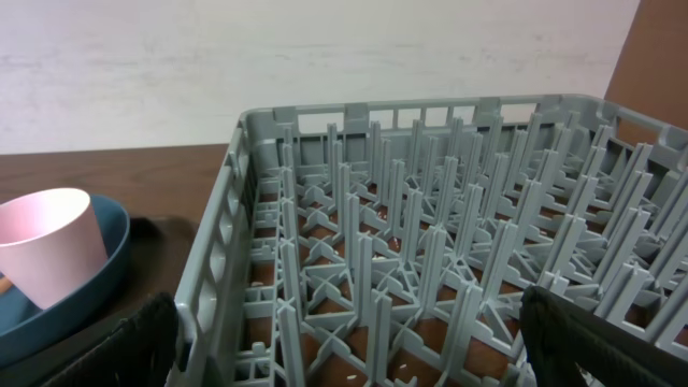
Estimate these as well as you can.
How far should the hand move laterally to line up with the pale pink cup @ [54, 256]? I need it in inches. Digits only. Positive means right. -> -8.4
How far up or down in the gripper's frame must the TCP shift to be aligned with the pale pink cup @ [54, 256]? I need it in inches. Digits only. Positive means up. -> -3.1
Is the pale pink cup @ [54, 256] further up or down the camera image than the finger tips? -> up
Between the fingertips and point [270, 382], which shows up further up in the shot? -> the fingertips
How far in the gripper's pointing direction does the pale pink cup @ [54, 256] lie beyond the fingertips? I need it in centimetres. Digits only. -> 14.0
